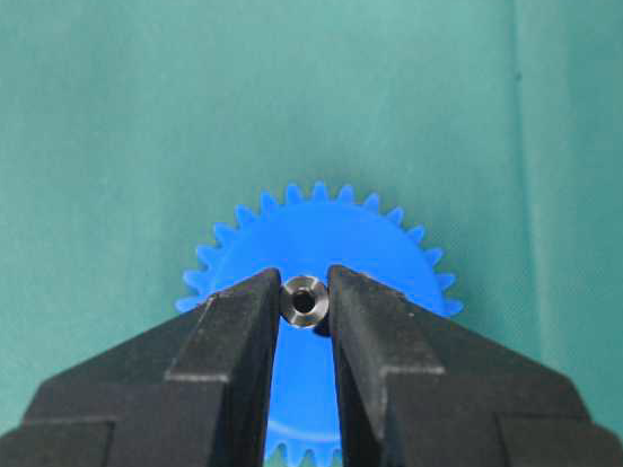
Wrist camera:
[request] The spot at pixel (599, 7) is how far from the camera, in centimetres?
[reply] From the viewpoint of this photo, the spot at pixel (599, 7) is 26 centimetres away.
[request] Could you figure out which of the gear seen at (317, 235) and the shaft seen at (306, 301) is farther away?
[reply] Of the gear seen at (317, 235) and the shaft seen at (306, 301), the camera is farther from the gear.
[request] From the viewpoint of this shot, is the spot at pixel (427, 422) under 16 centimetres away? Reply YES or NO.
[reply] YES.
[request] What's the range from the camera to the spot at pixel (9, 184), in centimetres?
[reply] In this image, the depth of the spot at pixel (9, 184) is roughly 23 centimetres.
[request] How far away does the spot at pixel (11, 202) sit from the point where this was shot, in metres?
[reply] The spot at pixel (11, 202) has a depth from the camera of 0.23 metres.
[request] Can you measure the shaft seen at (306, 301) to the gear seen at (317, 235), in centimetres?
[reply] Measured point to point, the shaft seen at (306, 301) and the gear seen at (317, 235) are 6 centimetres apart.
